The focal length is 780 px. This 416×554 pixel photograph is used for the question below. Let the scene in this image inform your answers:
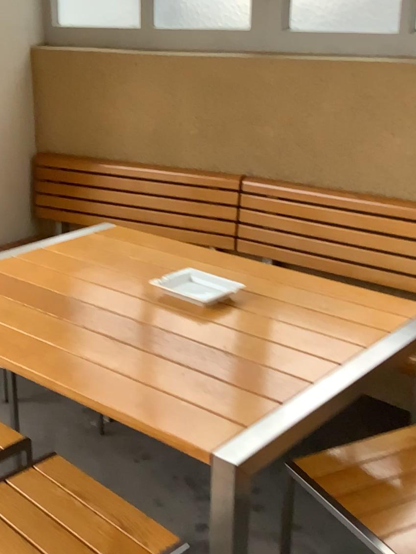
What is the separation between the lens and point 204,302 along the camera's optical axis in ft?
6.36

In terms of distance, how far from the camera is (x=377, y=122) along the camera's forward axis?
280 cm

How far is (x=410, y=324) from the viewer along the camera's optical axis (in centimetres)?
191

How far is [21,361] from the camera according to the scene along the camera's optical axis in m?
1.63

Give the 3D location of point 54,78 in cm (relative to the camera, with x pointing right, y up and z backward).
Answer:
(-69, 89, -344)

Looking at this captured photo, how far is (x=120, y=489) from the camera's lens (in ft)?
7.84

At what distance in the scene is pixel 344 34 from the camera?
2906 mm

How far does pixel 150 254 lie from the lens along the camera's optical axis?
2294mm

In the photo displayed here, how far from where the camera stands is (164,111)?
3.26 m

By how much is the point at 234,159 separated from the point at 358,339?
152 cm

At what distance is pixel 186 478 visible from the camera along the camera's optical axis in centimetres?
247

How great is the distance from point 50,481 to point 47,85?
2251 mm

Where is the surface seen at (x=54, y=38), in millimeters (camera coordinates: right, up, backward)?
(-688, 1070, -3450)

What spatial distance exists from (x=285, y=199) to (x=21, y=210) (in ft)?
4.40

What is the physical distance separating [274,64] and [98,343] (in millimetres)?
1658

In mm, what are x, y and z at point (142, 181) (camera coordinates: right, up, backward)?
(-281, 410, -3325)
